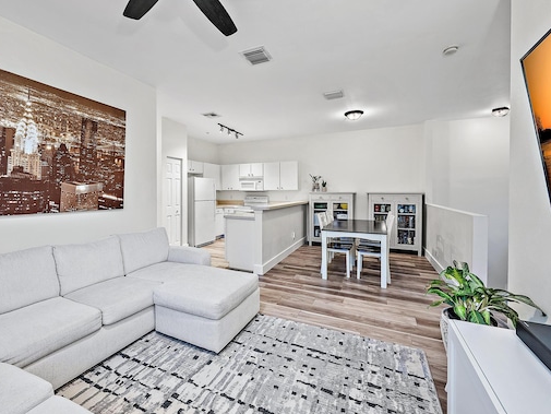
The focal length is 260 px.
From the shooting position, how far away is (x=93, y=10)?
189 cm

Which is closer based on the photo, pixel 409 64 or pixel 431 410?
pixel 431 410

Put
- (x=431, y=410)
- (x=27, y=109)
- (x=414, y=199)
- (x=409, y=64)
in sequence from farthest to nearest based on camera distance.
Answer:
1. (x=414, y=199)
2. (x=409, y=64)
3. (x=27, y=109)
4. (x=431, y=410)

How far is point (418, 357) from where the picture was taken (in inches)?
81.5

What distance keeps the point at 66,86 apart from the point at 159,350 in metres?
2.62

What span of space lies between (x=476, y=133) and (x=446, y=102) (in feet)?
4.86

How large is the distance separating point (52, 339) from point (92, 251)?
0.93m

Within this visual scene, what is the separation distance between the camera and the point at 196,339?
208 centimetres

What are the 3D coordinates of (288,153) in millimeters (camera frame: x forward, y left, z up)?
(6603, -315, 1404)

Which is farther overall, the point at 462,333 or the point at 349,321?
the point at 349,321

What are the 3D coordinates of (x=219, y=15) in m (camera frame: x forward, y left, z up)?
(1.63, 0.37, 1.27)

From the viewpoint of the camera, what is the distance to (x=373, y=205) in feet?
18.5

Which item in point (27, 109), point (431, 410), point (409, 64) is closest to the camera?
point (431, 410)

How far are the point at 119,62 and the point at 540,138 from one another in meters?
3.53

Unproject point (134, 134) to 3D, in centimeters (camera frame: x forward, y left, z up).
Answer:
(310, 178, 91)

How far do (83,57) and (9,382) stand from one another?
2.86 m

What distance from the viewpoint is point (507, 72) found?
3.08 m

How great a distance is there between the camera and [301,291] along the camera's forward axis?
3327 mm

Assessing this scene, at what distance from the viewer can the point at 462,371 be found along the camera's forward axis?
119cm

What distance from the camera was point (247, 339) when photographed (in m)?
2.27

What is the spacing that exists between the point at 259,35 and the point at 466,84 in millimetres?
2877

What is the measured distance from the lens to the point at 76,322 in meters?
1.66

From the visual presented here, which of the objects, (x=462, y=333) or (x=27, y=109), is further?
(x=27, y=109)
